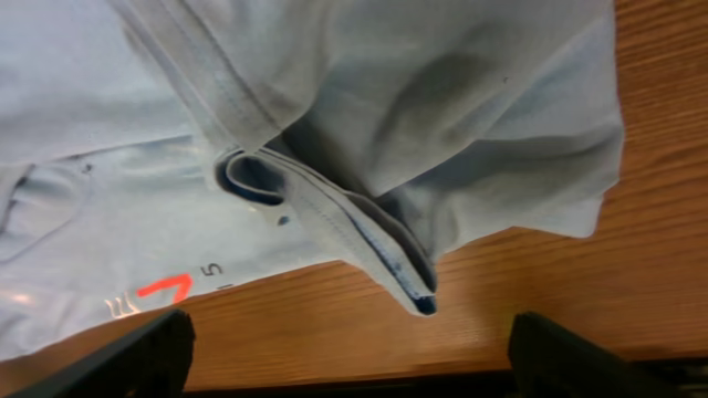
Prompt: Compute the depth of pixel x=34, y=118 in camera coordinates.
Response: 17.7 cm

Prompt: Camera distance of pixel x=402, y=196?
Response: 16.5 cm

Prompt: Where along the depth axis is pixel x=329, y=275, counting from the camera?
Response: 25.0 cm

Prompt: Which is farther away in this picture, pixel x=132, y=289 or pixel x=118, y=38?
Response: Pixel x=132, y=289

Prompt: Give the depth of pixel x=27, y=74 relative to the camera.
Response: 16.5 cm

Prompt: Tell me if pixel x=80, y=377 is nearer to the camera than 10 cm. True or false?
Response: True

